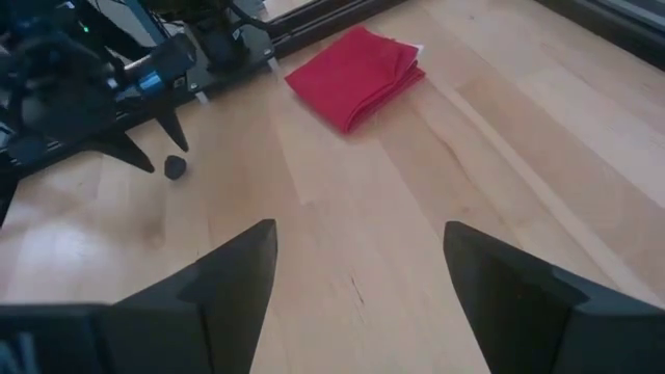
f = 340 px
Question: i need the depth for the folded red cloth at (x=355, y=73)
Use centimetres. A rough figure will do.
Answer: approx. 37 centimetres

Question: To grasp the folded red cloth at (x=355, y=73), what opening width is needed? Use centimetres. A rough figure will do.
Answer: approx. 12 centimetres

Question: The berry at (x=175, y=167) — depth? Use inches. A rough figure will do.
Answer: approx. 15 inches

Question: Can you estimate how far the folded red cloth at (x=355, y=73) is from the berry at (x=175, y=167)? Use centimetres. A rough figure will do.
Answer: approx. 23 centimetres

